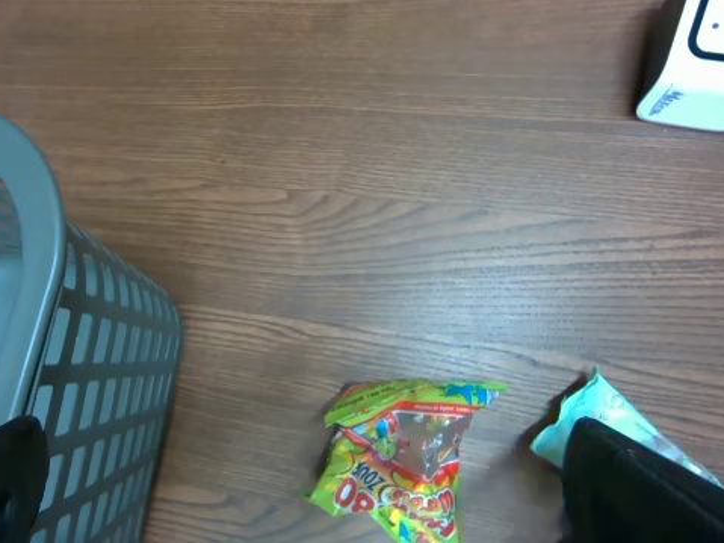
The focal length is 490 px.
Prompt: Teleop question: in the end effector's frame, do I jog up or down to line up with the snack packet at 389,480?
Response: The gripper should go down.

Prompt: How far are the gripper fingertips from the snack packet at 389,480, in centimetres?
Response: Distance is 33cm.

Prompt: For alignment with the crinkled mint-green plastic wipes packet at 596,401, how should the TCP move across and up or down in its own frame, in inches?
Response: Move the gripper 10in right and 8in down.

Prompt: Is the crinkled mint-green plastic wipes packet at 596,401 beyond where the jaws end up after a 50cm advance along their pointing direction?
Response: No.

